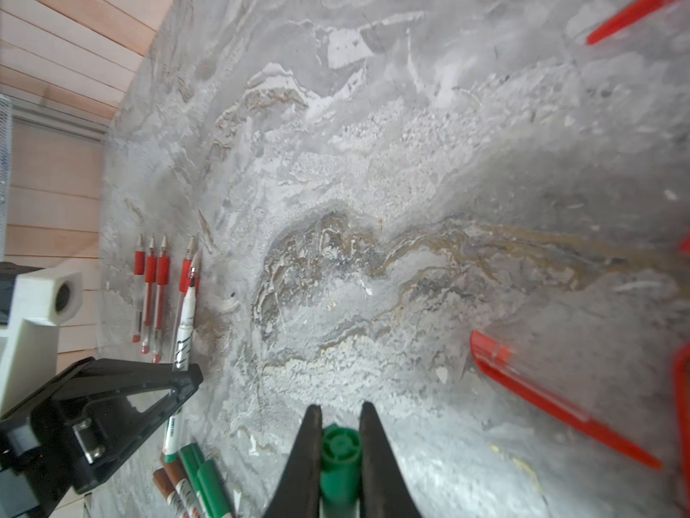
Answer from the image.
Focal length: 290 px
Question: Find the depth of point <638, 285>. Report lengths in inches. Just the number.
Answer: 3

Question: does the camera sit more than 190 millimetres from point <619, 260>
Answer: No.

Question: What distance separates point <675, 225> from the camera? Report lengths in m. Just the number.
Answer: 0.08

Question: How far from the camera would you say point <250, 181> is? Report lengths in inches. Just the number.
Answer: 9

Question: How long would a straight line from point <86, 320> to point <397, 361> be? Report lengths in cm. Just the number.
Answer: 77

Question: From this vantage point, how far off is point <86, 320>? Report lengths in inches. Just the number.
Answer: 24

